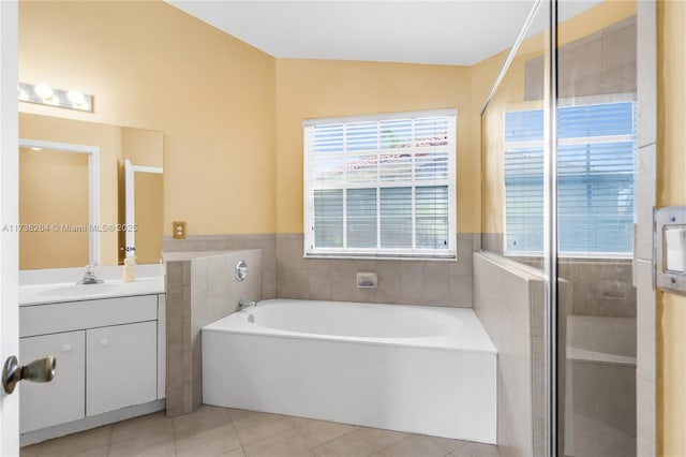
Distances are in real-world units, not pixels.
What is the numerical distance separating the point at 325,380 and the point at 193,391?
84 cm

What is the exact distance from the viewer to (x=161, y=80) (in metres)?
2.60

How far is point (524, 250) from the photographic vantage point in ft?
5.45

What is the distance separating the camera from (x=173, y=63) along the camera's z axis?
2654 millimetres

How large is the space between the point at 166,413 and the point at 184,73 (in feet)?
7.71

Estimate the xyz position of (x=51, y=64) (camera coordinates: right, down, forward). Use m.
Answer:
(-1.78, -1.00, 2.19)

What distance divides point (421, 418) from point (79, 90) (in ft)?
9.38

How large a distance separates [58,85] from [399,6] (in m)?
2.17

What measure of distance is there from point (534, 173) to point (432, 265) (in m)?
1.48

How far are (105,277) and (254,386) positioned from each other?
1212mm

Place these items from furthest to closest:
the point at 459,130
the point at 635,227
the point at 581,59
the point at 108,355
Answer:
the point at 459,130
the point at 108,355
the point at 581,59
the point at 635,227

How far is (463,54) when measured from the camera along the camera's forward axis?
2705 millimetres

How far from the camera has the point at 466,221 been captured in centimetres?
283

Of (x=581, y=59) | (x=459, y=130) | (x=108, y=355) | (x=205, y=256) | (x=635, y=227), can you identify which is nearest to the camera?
(x=635, y=227)

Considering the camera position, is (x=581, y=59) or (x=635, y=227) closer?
(x=635, y=227)

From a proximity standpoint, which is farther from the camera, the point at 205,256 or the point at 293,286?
the point at 293,286

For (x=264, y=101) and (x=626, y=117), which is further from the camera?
(x=264, y=101)

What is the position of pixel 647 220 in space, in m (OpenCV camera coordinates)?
(0.56, -0.01, 0.66)

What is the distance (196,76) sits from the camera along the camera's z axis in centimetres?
276

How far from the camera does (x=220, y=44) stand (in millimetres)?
2861

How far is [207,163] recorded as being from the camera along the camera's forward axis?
2.81 meters

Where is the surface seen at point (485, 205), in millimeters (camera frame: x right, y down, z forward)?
(1025, -166, 2592)

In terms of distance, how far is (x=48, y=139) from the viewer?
2166mm
